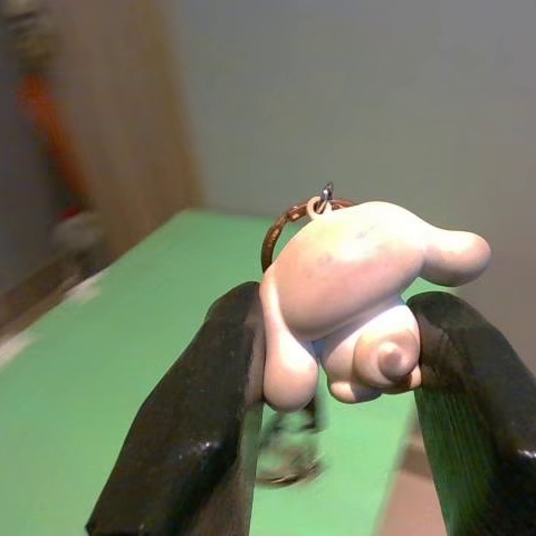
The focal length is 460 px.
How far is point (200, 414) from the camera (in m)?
0.060
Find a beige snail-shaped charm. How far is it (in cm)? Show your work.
Pixel: (336, 313)
Edge pixels: (297, 408), (408, 211)
Size in pixels = √((408 - 297)² + (408 - 211)²) = 226 px
True size ≈ 4.3 cm
Depth = focal length × true size / size in pixels = 460 × 4.3 / 226 = 8.8 cm
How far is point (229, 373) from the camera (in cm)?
6.6
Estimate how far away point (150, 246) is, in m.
0.743
